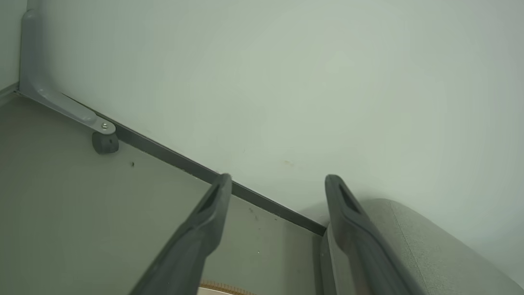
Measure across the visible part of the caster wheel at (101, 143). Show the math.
True size: about 5.9 cm
Endpoints: (92, 143), (118, 143)
Size in pixels = 118 - 92 = 26 px
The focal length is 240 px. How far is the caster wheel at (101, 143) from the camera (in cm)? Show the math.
Distance from the camera = focal length * true size / size in pixels = 240 * 5.9 / 26 = 54.5 cm
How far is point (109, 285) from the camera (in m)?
0.424
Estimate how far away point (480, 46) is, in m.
0.473
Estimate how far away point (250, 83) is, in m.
0.535
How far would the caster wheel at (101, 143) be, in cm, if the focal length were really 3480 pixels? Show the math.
Distance from the camera = focal length * true size / size in pixels = 3480 * 5.9 / 26 = 789.7 cm
